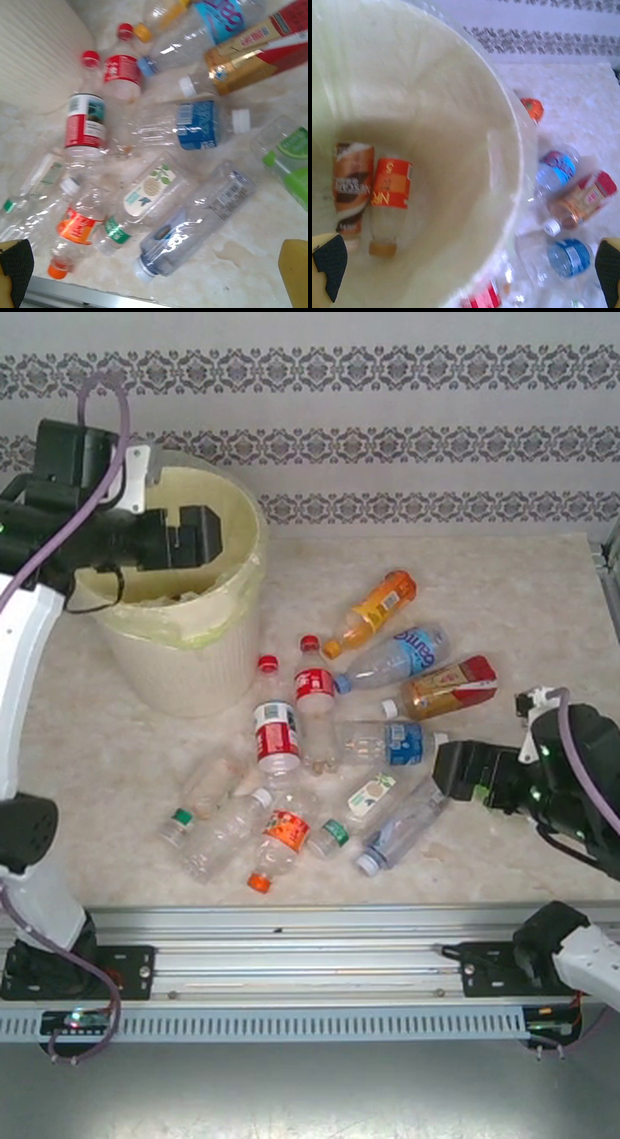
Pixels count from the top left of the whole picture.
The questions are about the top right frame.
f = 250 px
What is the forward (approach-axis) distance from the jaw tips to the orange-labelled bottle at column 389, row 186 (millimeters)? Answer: Estimated 257 mm.
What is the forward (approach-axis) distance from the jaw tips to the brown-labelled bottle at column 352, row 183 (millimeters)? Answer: Estimated 242 mm.
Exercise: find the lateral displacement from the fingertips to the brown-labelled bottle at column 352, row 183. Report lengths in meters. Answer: Looks like 0.172 m to the left.
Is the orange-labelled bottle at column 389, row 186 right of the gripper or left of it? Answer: Looks like left.
